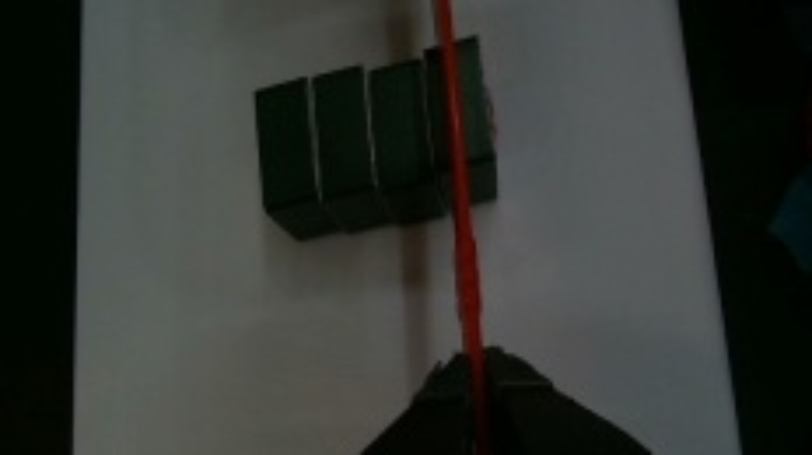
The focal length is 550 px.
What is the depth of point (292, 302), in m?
0.231
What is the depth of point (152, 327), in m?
0.236
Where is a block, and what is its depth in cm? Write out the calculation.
Location: (292, 194)
Edge pixels: (260, 167), (311, 157)
Apparent span = √((311 − 260)² + (167 − 157)²) = 52 px
Physical span ≈ 1.9 cm
Depth = focal length × physical span / apparent span = 550 × 1.9 / 52 = 20.1 cm
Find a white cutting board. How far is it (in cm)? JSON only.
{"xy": [232, 369], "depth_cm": 23.0}
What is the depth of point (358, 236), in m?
0.232
